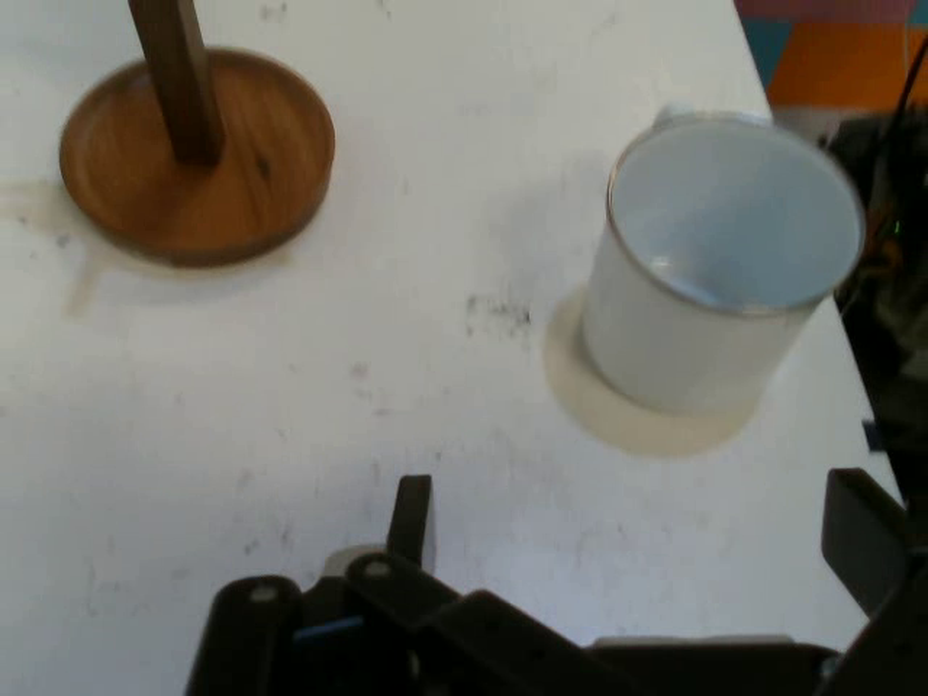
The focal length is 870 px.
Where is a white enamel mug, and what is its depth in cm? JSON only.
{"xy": [718, 268], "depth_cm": 46.0}
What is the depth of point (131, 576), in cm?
38.3
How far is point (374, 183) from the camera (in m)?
0.506
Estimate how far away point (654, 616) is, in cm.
38.1
